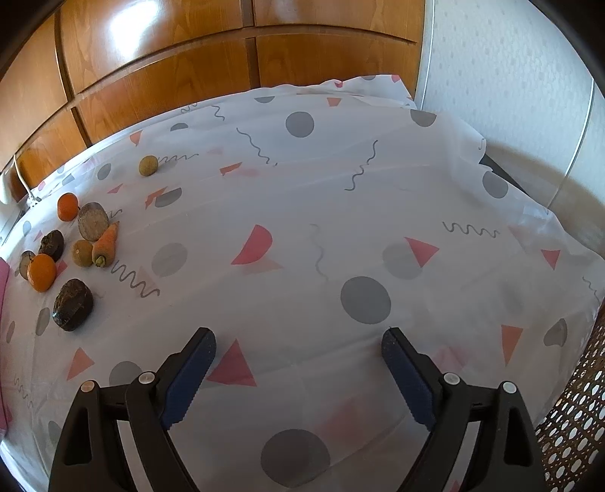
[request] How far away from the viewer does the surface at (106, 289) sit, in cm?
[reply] 13.7 cm.
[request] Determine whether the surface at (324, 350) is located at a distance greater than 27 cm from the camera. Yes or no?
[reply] No.
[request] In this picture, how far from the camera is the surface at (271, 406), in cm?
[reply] 9.5 cm.
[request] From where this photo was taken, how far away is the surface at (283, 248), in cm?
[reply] 15.3 cm.
